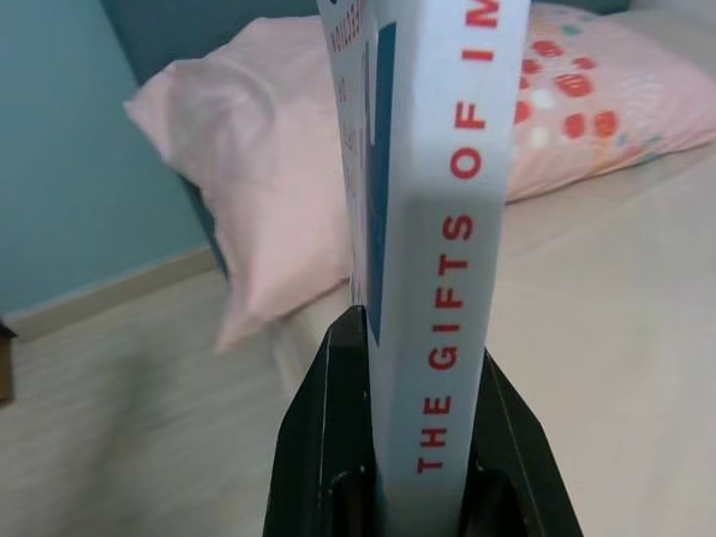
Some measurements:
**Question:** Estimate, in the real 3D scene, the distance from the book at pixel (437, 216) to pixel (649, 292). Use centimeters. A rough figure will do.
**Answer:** 45cm

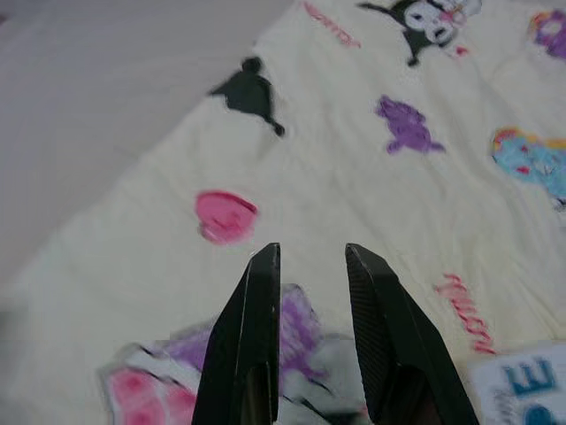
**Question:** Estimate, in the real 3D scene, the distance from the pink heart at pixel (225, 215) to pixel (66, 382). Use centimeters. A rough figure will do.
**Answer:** 19cm

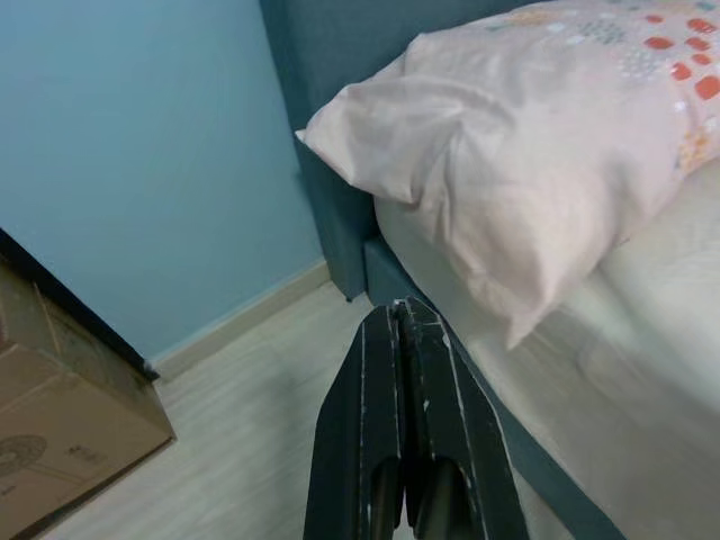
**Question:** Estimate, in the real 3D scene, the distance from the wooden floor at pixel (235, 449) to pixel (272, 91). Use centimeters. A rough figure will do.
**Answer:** 61cm

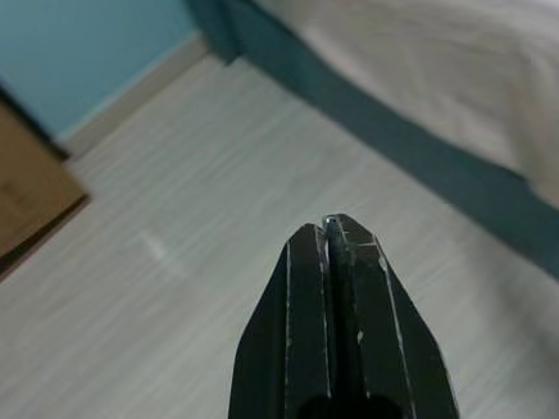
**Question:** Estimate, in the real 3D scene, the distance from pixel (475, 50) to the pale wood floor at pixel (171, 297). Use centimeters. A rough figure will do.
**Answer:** 65cm

